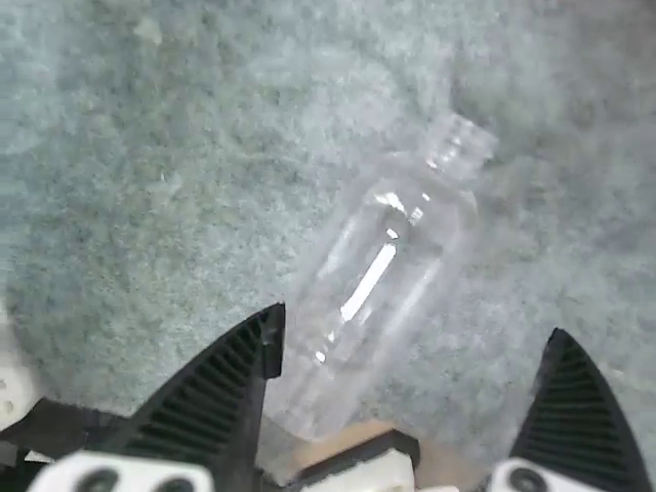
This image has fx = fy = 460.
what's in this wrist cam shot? A clear, empty bottle lies on a mottled grey-green surface, with black ribbed gripper fingers at the bottom of the view.
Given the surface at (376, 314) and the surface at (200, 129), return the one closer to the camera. the surface at (200, 129)
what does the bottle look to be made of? Clear plastic
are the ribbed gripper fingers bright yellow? No, they're black.
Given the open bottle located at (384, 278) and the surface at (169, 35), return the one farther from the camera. I think the open bottle located at (384, 278).
